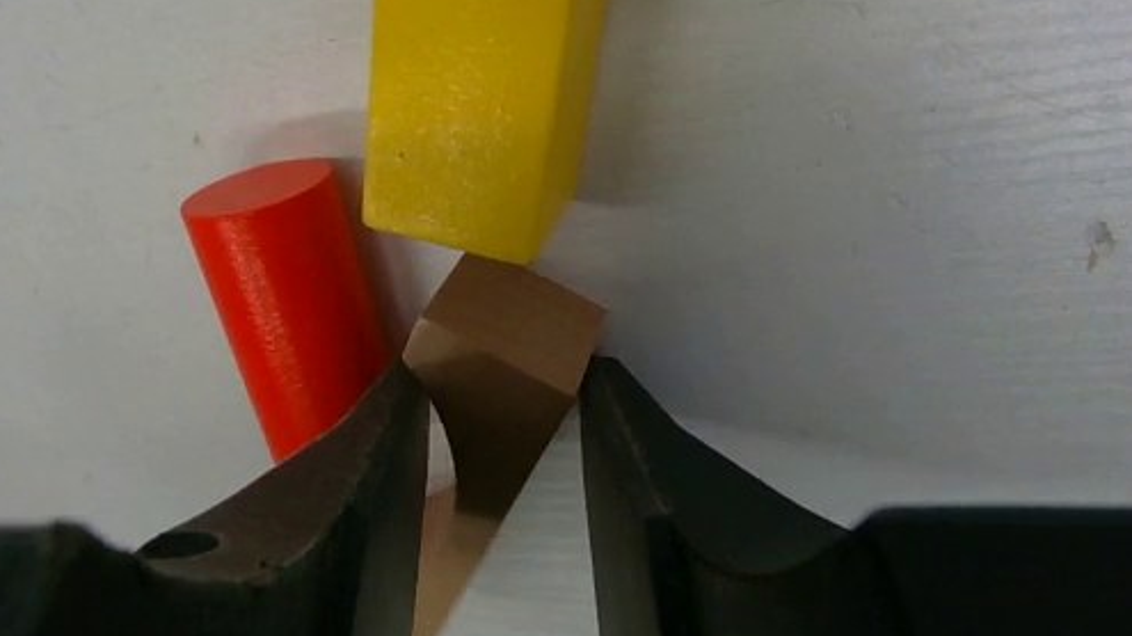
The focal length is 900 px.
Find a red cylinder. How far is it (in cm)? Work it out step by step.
Location: (270, 234)
Edges: (224, 329), (365, 277)
Size in the image = sqrt((365 - 224)^2 + (329 - 277)^2) = 150 px
Actual size ≈ 2.4 cm
Distance = focal length * actual size / size in the image = 900 * 2.4 / 150 = 14.4 cm
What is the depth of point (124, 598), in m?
0.037
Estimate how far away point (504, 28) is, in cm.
10.5
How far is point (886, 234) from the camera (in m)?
0.126
